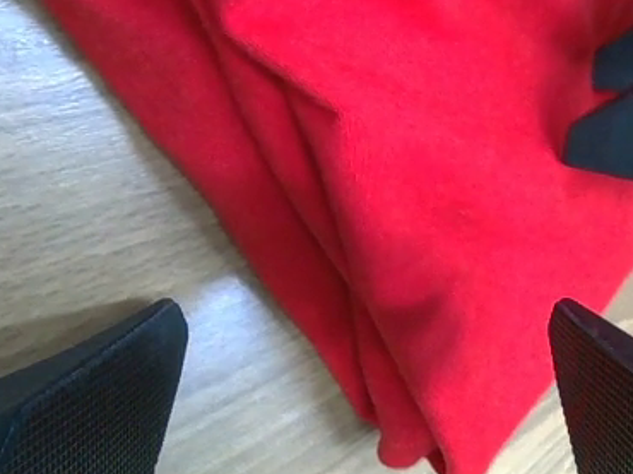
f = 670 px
farther item, pixel (373, 2) vs pixel (305, 469): pixel (305, 469)
farther item, pixel (28, 449) vs pixel (416, 317): pixel (416, 317)
farther item, pixel (420, 65) vs pixel (615, 223): pixel (615, 223)
distance from camera to pixel (212, 349): 16.7 centimetres
